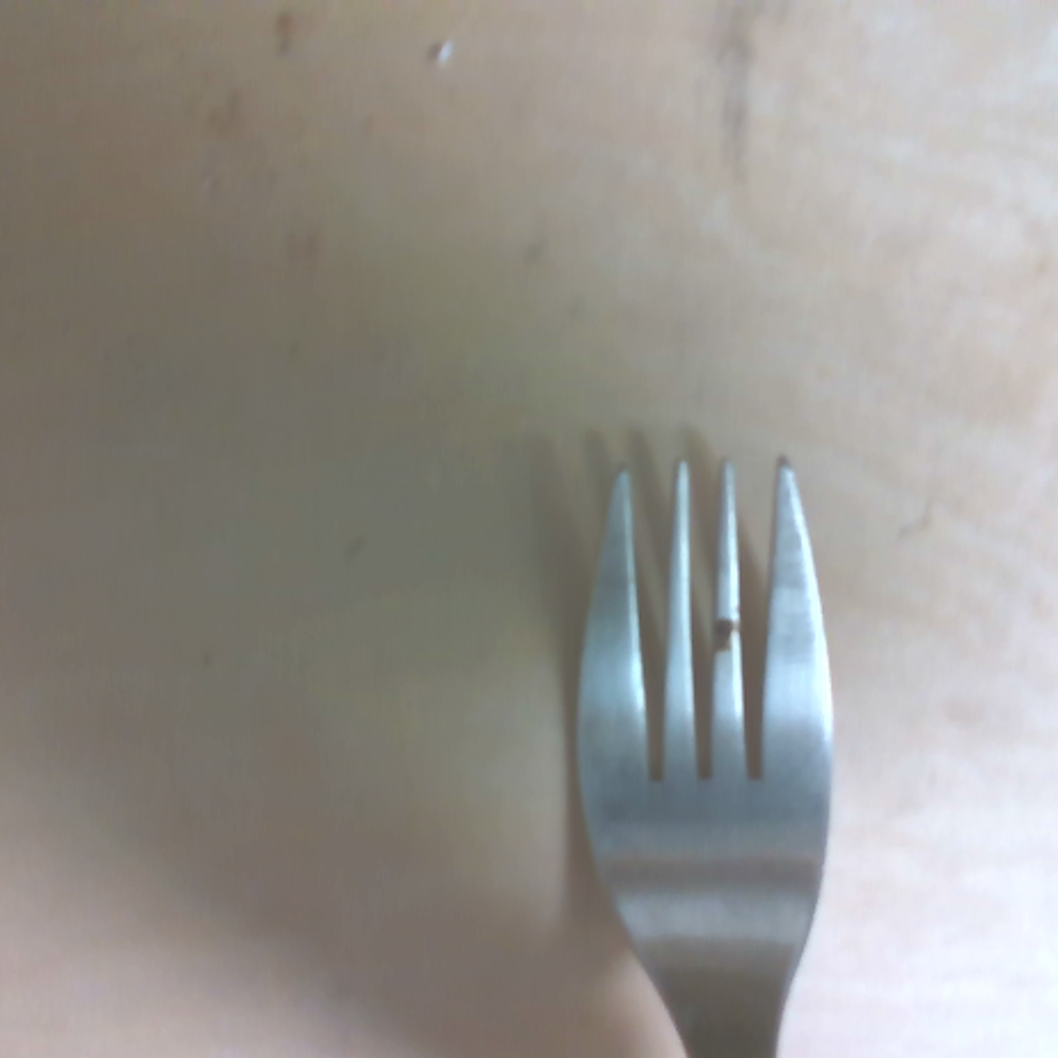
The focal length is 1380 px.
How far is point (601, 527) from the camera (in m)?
0.160
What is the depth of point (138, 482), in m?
0.160
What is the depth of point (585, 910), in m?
0.161
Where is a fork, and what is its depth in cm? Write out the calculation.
Location: (713, 857)
Edge pixels: (580, 779), (830, 779)
Apparent size = 830 - 580 = 250 px
Physical size ≈ 2.7 cm
Distance from the camera = focal length × physical size / apparent size = 1380 × 2.7 / 250 = 14.9 cm
